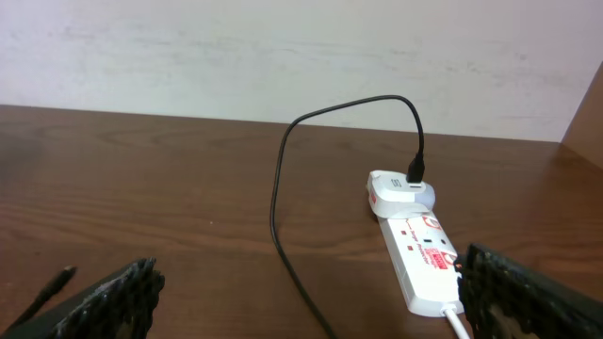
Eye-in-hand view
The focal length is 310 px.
The socket at 414,247 — depth (centimeters)? Round it. Reply in plain English.
In this image, the depth of the socket at 414,247 is roughly 30 centimeters.
Is the pale wall at 282,56 at less than 30 centimeters from the camera? Answer yes or no.
no
how far is the socket at 414,247 from the point at 596,153 in real life
Answer in centimeters. Round it. Reply in plain English.
The point at 596,153 and the socket at 414,247 sit about 51 centimeters from each other.
Looking at this photo, what's the depth of the point at 278,131 (centimeters)? Round it. Reply in plain English.
Looking through the camera, the point at 278,131 is about 57 centimeters away.
